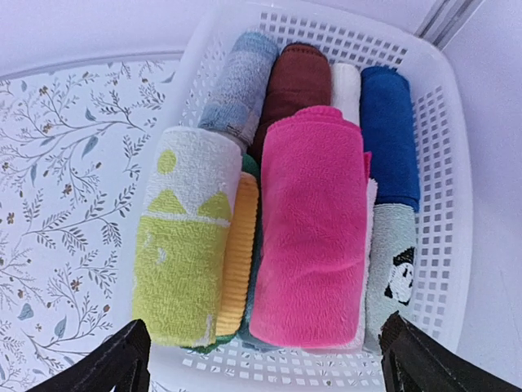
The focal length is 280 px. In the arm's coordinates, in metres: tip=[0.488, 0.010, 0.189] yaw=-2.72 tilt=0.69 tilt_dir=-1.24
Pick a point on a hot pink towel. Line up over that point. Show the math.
Hot pink towel: at (314, 171)
Where the gripper would land: (255, 305)
Offset right in the picture ≈ 0.037 m
Offset up in the picture ≈ 0.084 m
Picture right, in the arm's axes = (cos(yaw), sin(yaw)) = (cos(-2.72), sin(-2.72)) = (-0.912, -0.409)
Picture up, in the arm's axes = (-sin(yaw), cos(yaw)) = (0.409, -0.912)
Move = offset right × picture right + offset up × picture up = 0.037 × (-0.912, -0.409) + 0.084 × (0.409, -0.912) = (0.001, -0.092) m
Goal = tip + move = (0.488, 0.010) + (0.001, -0.092) = (0.489, -0.082) m
Distance to move = √(0.001² + (-0.092)²) = 0.092 m
Lined up to begin with (within 0.02 m)? 0.092 ≥ 0.02, so no
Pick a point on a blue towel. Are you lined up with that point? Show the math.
Blue towel: at (387, 108)
Where the gripper would land: (255, 305)
Offset right in the picture ≈ 0.138 m
Offset up in the picture ≈ 0.175 m
Picture right, in the arm's axes = (cos(yaw), sin(yaw)) = (cos(-2.72), sin(-2.72)) = (-0.912, -0.409)
Picture up, in the arm's axes = (-sin(yaw), cos(yaw)) = (0.409, -0.912)
Move = offset right × picture right + offset up × picture up = 0.138 × (-0.912, -0.409) + 0.175 × (0.409, -0.912) = (-0.054, -0.216) m
Goal = tip + move = (0.488, 0.010) + (-0.054, -0.216) = (0.434, -0.206) m
Distance to move = √((-0.054)² + (-0.216)²) = 0.223 m
Lined up (within 0.02 m)? 0.223 ≥ 0.02, so no
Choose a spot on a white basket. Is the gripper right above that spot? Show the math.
White basket: at (360, 41)
Where the gripper would land: (255, 305)
Offset right in the picture ≈ 0.115 m
Offset up in the picture ≈ 0.249 m
Picture right, in the arm's axes = (cos(yaw), sin(yaw)) = (cos(-2.72), sin(-2.72)) = (-0.912, -0.409)
Picture up, in the arm's axes = (-sin(yaw), cos(yaw)) = (0.409, -0.912)
Move = offset right × picture right + offset up × picture up = 0.115 × (-0.912, -0.409) + 0.249 × (0.409, -0.912) = (-0.003, -0.274) m
Goal = tip + move = (0.488, 0.010) + (-0.003, -0.274) = (0.485, -0.264) m
Distance to move = √((-0.003)² + (-0.274)²) = 0.274 m
Lined up (within 0.02 m)? 0.274 ≥ 0.02, so no
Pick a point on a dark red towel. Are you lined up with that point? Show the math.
Dark red towel: at (299, 85)
Where the gripper would land: (255, 305)
Offset right in the picture ≈ 0.046 m
Offset up in the picture ≈ 0.194 m
Picture right, in the arm's axes = (cos(yaw), sin(yaw)) = (cos(-2.72), sin(-2.72)) = (-0.912, -0.409)
Picture up, in the arm's axes = (-sin(yaw), cos(yaw)) = (0.409, -0.912)
Move = offset right × picture right + offset up × picture up = 0.046 × (-0.912, -0.409) + 0.194 × (0.409, -0.912) = (0.037, -0.196) m
Goal = tip + move = (0.488, 0.010) + (0.037, -0.196) = (0.525, -0.186) m
Distance to move = √(0.037² + (-0.196)²) = 0.199 m
Lined up (within 0.02 m)? 0.199 ≥ 0.02, so no
